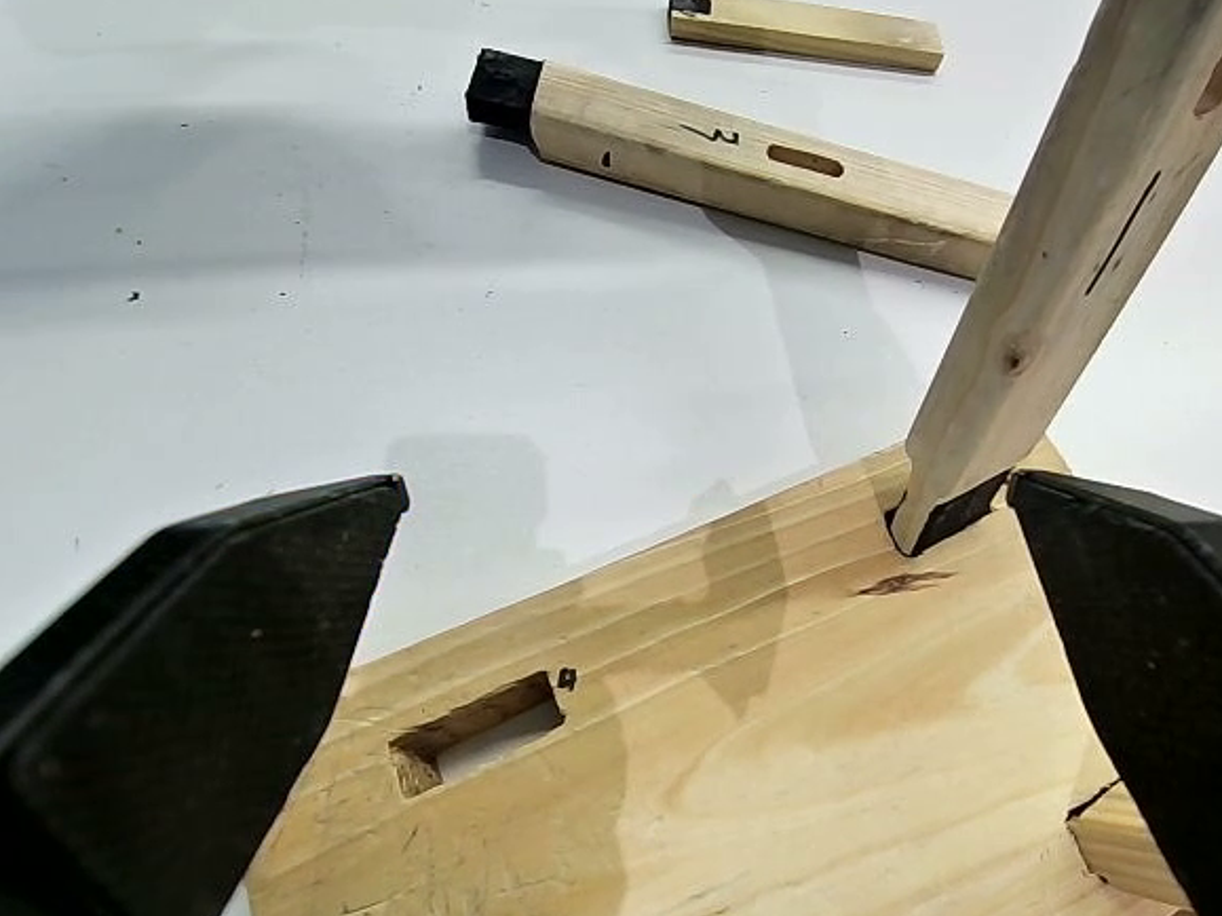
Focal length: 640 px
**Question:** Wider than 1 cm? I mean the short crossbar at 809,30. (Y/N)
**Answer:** Y.

